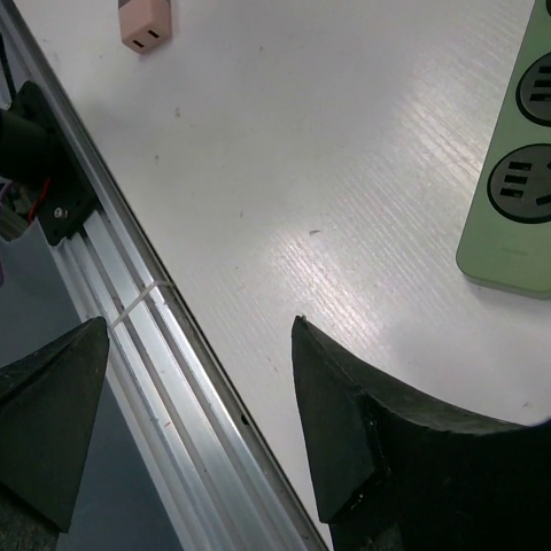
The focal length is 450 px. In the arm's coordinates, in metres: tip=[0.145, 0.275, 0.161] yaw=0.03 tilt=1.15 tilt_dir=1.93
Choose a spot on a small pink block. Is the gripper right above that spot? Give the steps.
Small pink block: pixel (152, 29)
Spot straight below the gripper: (355, 339)
Error right in the picture: about -0.151 m
Error up in the picture: about 0.263 m
Picture right, in the arm's axes = (cos(yaw), sin(yaw)) = (cos(0.03), sin(0.03)) = (1.000, 0.030)
Picture up, in the arm's axes = (-sin(yaw), cos(yaw)) = (-0.030, 1.000)
Move = error right * picture right + error up * picture up = -0.151 * (1.000, 0.030) + 0.263 * (-0.030, 1.000) = (-0.159, 0.258) m
New position = tip + move = (0.145, 0.275) + (-0.159, 0.258) = (-0.014, 0.533) m
Length of the move = sqrt((-0.159)^2 + 0.258^2) = 0.303 m
Lined up (within 0.02 m)? 0.303 >= 0.02, so no
